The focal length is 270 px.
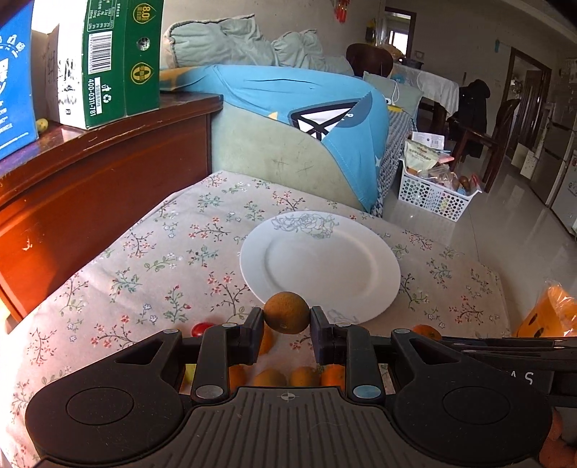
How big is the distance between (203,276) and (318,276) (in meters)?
0.141

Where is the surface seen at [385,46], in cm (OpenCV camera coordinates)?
(83.6, -176.6, 174.0)

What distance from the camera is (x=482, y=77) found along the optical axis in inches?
110.13

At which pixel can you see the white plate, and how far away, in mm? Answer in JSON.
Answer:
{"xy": [321, 263], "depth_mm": 346}

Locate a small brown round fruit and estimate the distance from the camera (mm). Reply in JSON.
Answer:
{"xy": [287, 312], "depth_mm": 141}

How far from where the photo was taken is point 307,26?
1157 millimetres

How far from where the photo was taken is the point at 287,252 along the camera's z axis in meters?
0.355

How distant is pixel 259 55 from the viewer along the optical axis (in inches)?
30.71

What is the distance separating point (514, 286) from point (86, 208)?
1447 mm

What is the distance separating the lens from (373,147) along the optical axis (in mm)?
387

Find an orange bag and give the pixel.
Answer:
[552, 317]

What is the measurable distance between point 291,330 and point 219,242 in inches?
9.92

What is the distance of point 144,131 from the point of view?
311 millimetres

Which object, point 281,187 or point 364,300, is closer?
point 364,300

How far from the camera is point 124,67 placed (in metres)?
0.227

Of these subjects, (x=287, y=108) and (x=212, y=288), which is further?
(x=287, y=108)

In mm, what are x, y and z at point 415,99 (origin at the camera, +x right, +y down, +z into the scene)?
(882, -1041, 1514)

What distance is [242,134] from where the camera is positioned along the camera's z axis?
46.4 centimetres

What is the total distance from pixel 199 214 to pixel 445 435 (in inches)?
16.25

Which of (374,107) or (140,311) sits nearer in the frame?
(140,311)
